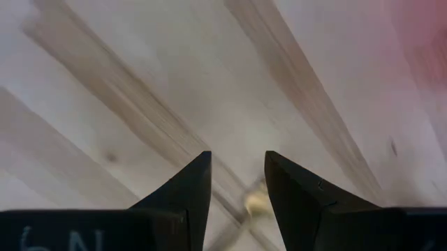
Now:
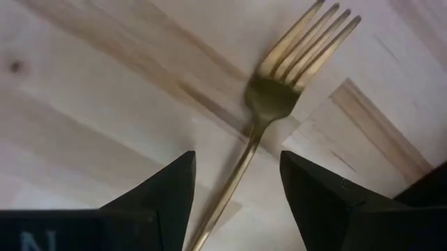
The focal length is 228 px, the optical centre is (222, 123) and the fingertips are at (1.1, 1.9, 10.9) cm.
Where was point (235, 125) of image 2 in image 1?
[232, 212]
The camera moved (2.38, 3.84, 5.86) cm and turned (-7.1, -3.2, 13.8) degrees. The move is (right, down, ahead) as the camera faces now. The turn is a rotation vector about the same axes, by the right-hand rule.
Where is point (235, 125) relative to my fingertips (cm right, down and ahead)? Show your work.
Same point in image 1: (232, 212)
Lens distortion: small
Without the rotation = (232, 212) rotated by (7.1, 3.2, -13.8) degrees = (261, 175)
Shift in y = 175 - 125 = 50 px
Pixels from centre = 175 - 123 = 52 px
Depth = (focal length * move down - pixels from centre * move ahead) / shift = (228 * 3.84 - 52 * 5.86) / 50 = (875.52 - 304.72) / 50 = 570.8 / 50 = 11.4 cm
Right of the camera = (x - centre x) * depth / focal length = (235 - 222) * 11.4 / 228 = 0.7 cm
Down from the camera = (y - centre y) * depth / focal length = (125 - 123) * 11.4 / 228 = 0.1 cm
From the fingertips = (right, down, depth) - fingertips = (0.7, 0.1, 11.4) - (1.1, 1.9, 10.9) = (-0.4, -1.8, 0.5) cm
Between the fingers? maybe
